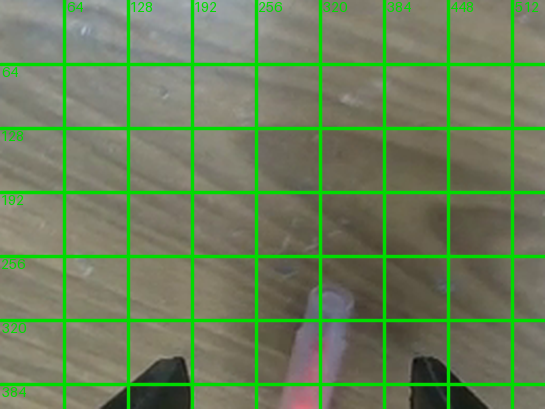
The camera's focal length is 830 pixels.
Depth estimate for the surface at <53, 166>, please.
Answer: 6.2 inches
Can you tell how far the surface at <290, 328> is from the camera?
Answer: 6.4 inches
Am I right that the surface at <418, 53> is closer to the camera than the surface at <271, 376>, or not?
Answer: Yes
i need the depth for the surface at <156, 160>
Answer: 5.9 inches
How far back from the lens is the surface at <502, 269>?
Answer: 5.7 inches
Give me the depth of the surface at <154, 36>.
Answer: 5.5 inches
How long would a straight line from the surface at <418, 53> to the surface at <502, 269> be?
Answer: 1.7 inches
